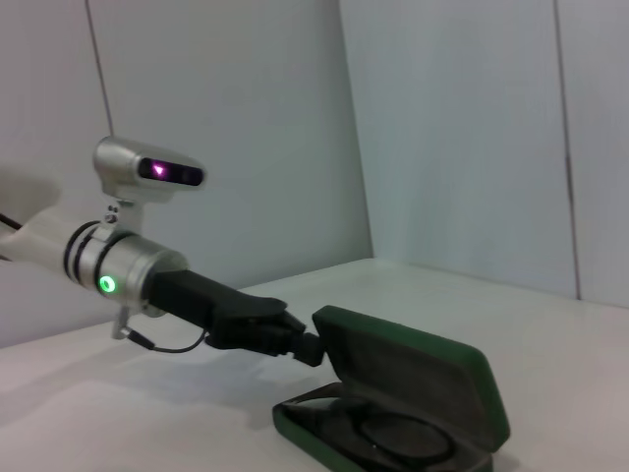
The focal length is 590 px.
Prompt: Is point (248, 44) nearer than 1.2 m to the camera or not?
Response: Yes

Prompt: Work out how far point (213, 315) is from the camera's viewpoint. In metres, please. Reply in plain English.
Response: From the viewpoint of this photo, point (213, 315) is 0.449 m away.

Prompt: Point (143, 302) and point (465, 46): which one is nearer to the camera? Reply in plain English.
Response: When point (143, 302) and point (465, 46) are compared by distance to the camera, the closer is point (143, 302).

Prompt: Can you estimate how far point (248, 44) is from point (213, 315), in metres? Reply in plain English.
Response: The straight-line distance between point (213, 315) and point (248, 44) is 0.564 m.

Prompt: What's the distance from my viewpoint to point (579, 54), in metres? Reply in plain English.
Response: Looking through the camera, point (579, 54) is about 0.585 m away.

